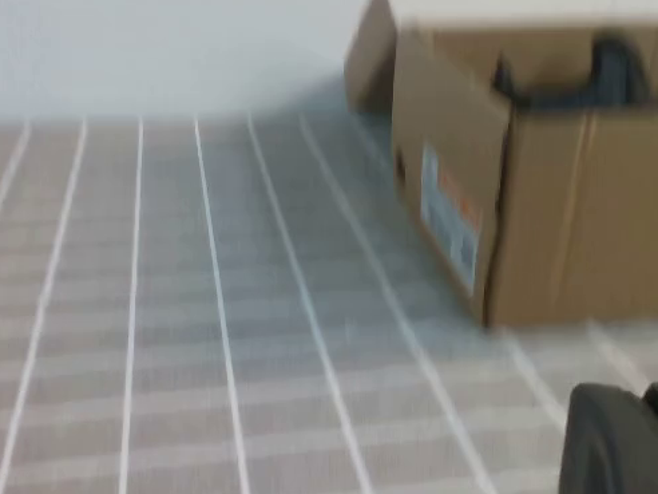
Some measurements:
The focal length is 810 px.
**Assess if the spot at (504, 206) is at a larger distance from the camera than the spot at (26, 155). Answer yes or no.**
no

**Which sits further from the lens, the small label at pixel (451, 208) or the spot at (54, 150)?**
the spot at (54, 150)

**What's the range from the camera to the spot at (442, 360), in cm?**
40.6 cm

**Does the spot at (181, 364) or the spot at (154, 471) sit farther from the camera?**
the spot at (181, 364)

